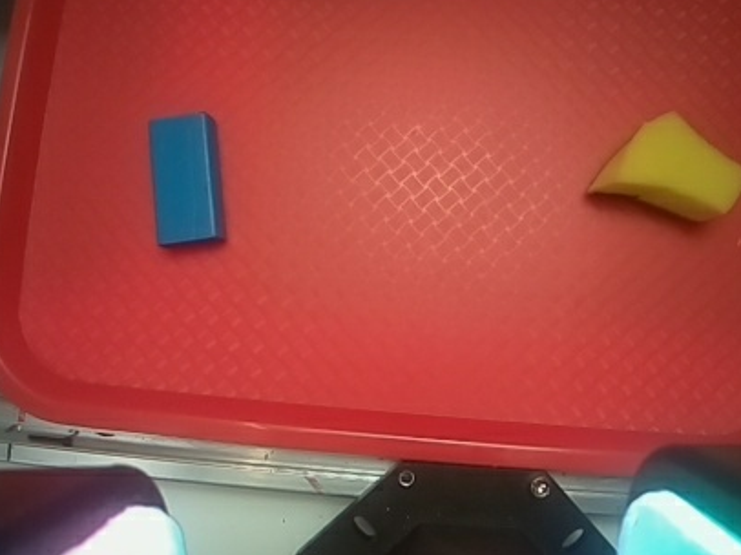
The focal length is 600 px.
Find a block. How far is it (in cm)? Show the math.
Pixel: (187, 179)
Endpoints: (181, 116), (190, 246)
Size in the image = √((190 - 181)² + (246 - 116)²) = 130 px
Real size ≈ 6.3 cm
Distance = focal length · real size / size in the image = 600 · 6.3 / 130 = 29.1 cm
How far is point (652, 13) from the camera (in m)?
0.301
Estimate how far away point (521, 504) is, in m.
0.259
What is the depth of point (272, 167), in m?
0.299
